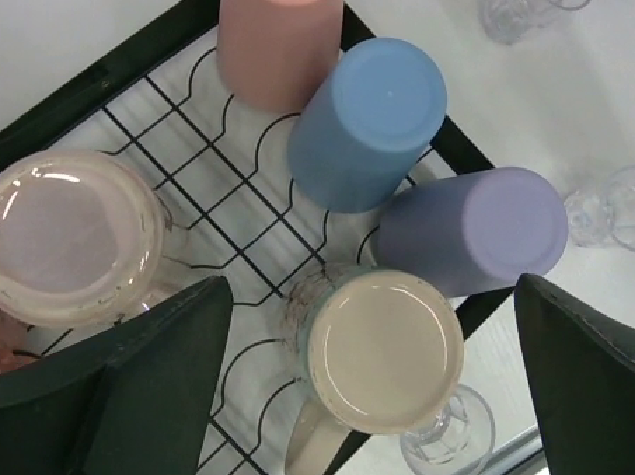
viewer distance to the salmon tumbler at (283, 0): 27.1 cm
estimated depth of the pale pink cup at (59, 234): 25.9 cm
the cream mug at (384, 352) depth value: 25.0 cm
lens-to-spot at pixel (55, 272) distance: 25.7 cm
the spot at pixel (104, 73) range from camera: 35.7 cm
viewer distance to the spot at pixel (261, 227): 39.5 cm
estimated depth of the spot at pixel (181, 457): 11.8 cm
